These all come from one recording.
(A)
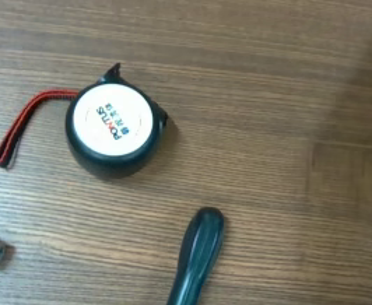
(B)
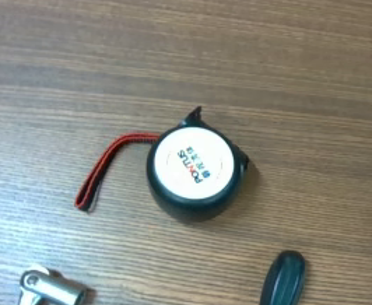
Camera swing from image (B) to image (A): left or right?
Right
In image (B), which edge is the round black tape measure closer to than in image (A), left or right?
Right
